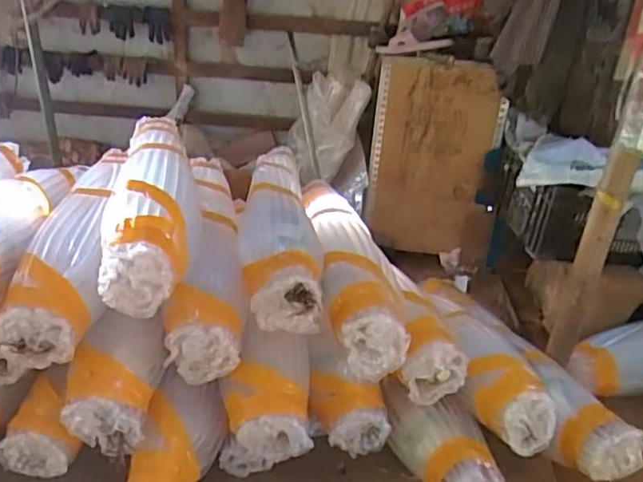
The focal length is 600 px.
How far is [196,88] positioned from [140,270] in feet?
4.244

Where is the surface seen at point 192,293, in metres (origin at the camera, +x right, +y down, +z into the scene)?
(-0.259, 0.104, 1.195)

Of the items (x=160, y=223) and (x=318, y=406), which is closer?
(x=160, y=223)

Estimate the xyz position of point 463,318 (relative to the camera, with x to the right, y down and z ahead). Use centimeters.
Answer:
(33.0, 17.9, 142.6)

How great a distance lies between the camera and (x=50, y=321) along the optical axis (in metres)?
1.027

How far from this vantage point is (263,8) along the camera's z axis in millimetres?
2085

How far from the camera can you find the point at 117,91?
2.125 m

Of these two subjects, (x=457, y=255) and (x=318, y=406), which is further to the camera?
(x=457, y=255)

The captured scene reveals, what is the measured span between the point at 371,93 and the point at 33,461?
4.604 ft

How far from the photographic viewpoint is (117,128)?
2.234m

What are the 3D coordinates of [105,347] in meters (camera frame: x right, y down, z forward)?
(-0.420, 0.207, 1.155)

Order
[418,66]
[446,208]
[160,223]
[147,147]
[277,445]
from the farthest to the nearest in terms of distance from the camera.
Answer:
[446,208] → [418,66] → [147,147] → [277,445] → [160,223]

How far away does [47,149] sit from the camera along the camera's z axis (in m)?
2.243

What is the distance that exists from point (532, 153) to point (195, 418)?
1.149 m

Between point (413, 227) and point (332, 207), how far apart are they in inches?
25.61

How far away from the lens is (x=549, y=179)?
160.0 cm

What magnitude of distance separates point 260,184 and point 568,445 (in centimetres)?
84.0

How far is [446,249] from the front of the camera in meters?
2.054

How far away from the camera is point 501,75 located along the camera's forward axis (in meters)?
1.712

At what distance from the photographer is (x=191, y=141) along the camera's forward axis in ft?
7.148

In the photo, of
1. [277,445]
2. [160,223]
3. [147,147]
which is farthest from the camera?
[147,147]

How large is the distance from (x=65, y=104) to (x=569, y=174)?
170.1 centimetres

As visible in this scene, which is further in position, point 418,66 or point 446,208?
point 446,208
